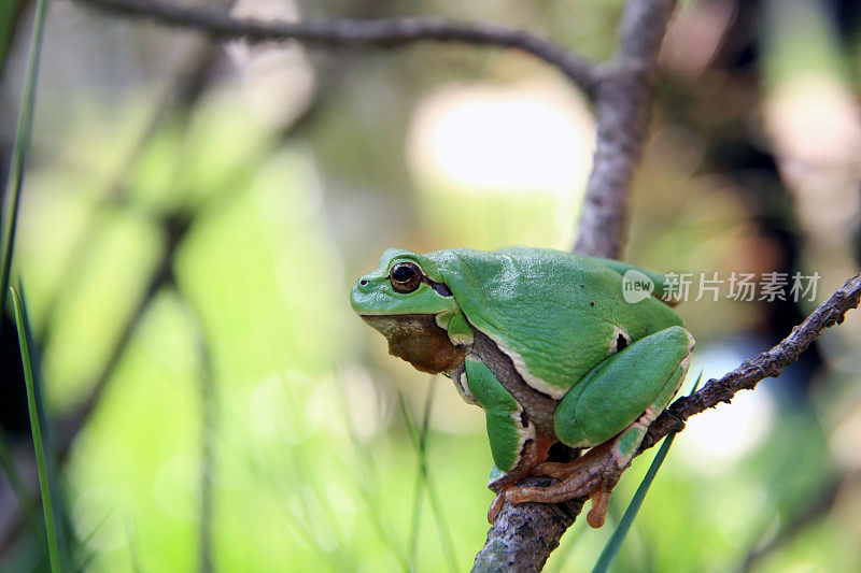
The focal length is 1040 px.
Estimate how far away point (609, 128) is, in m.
0.17
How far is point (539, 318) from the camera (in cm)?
12.8
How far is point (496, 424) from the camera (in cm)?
12.7
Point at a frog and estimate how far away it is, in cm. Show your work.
Location: (537, 356)
Edge pixels: (379, 266), (653, 420)
Size in the image = sqrt((653 - 379)**2 + (420 - 266)**2) = 314 px
Real size ~ 3.9 cm
Depth = focal length * real size / size in the image = 1040 * 3.9 / 314 = 12.9 cm
